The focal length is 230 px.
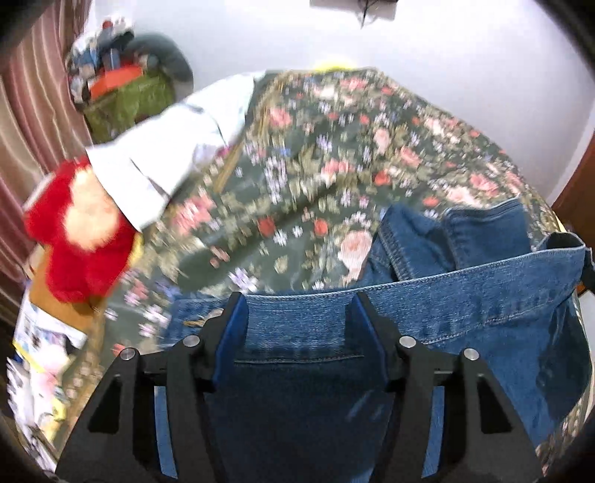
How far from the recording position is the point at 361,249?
0.23 meters

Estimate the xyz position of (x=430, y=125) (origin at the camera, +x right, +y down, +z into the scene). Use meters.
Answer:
(0.294, -0.254, 0.400)

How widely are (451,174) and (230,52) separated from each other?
1.28 meters

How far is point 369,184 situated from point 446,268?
6.27 inches

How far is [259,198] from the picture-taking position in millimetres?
239

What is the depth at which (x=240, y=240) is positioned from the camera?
0.723 ft

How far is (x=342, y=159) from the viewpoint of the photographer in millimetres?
327

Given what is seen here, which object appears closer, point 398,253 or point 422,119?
point 398,253

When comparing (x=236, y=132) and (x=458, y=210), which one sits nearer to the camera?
(x=458, y=210)

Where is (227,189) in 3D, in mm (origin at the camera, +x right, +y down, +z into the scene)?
(-87, -61, 266)

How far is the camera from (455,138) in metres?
0.39

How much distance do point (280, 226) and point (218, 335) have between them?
0.17 m

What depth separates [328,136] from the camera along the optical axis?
336 mm

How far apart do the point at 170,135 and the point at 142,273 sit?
27.5 centimetres

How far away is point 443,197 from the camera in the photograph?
248 millimetres

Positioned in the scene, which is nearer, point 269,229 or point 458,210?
point 458,210

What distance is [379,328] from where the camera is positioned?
0.275 feet

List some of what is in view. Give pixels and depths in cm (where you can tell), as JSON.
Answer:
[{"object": "white shirt", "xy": [167, 156], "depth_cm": 30.5}, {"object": "trouser legs", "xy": [446, 238], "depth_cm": 18.6}, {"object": "red plush toy", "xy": [82, 238]}, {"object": "dark floral cover", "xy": [316, 167], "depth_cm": 31.6}]
